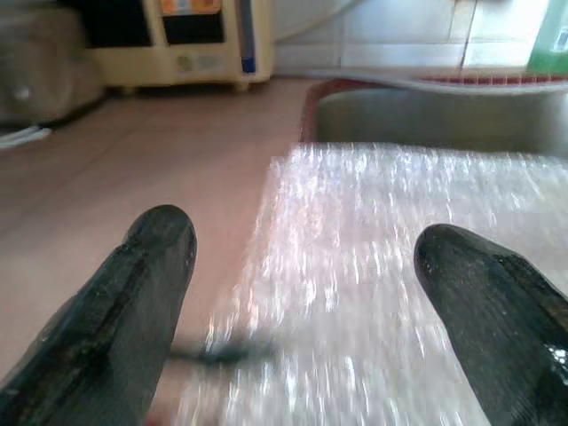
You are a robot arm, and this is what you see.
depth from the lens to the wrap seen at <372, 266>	16.7 cm
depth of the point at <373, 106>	51.5 cm
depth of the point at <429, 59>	56.2 cm
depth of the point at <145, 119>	40.2 cm
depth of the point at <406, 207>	19.9 cm
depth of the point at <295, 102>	43.9 cm
